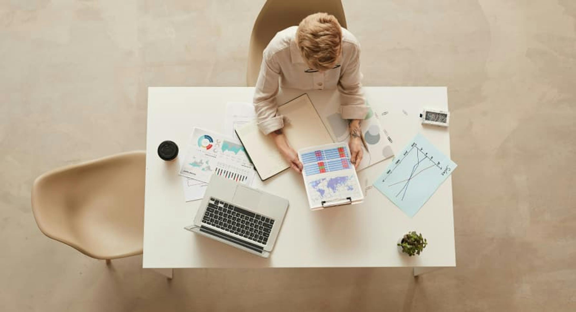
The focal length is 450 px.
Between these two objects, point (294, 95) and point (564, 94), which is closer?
point (294, 95)

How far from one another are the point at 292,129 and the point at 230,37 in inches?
44.0

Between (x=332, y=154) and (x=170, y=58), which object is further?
(x=170, y=58)

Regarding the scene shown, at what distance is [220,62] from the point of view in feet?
8.95

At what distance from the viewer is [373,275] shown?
98.9 inches

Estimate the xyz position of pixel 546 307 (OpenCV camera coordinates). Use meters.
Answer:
(1.44, 0.85, 2.52)

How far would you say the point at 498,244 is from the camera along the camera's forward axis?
101 inches

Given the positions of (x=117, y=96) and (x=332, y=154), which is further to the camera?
(x=117, y=96)

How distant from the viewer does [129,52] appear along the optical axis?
2.73 m

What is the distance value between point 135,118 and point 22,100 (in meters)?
0.68

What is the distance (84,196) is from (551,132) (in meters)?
2.61

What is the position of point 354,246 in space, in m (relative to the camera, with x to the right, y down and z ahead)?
(0.27, 0.36, 1.80)

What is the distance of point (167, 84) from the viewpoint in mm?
2705

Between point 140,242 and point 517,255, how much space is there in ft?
6.73

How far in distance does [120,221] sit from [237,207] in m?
0.66

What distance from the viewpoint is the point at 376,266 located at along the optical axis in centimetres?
179

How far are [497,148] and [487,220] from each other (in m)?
0.44

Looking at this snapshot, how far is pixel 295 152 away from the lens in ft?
6.03

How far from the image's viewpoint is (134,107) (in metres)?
2.69

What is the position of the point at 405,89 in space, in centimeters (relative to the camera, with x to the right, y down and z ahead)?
(51, -28, 194)

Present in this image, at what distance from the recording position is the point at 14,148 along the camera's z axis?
2.62 metres
